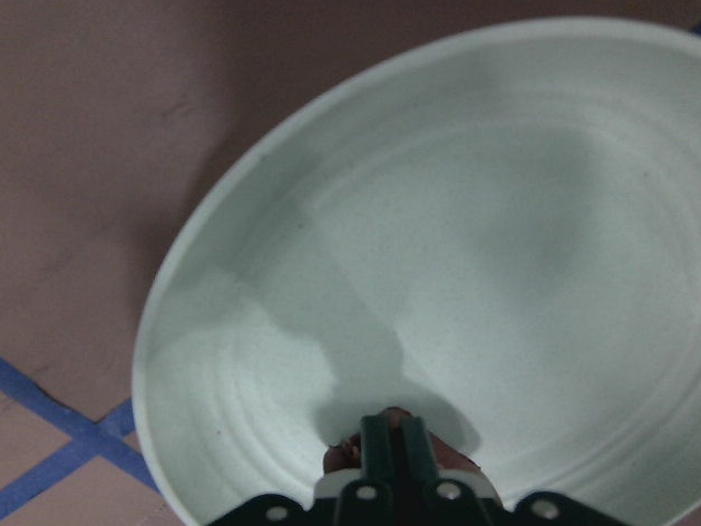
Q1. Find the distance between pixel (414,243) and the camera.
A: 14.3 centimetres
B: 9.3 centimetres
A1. A: 14.3 centimetres

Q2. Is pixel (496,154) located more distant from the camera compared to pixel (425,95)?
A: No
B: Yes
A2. B: Yes

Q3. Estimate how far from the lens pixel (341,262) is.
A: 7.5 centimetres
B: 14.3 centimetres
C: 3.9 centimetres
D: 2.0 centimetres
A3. B: 14.3 centimetres

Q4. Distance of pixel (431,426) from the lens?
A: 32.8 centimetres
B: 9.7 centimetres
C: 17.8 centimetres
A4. C: 17.8 centimetres

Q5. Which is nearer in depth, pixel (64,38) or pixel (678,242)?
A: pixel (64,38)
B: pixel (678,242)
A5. A: pixel (64,38)

